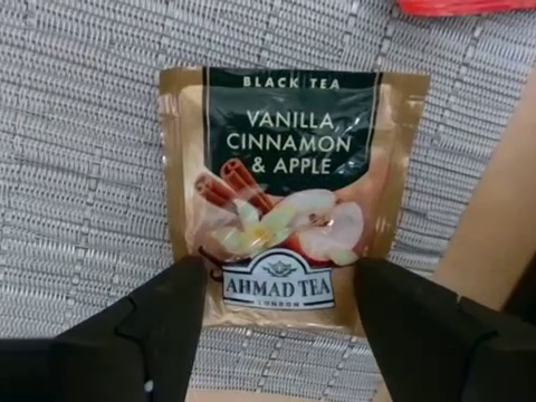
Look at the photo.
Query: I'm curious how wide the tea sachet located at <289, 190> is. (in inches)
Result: approx. 2.3 inches
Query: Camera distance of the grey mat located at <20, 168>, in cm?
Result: approx. 7.8 centimetres
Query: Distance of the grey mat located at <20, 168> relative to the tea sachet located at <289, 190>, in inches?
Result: approx. 2.4 inches
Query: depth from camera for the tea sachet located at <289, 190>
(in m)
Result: approx. 0.088 metres
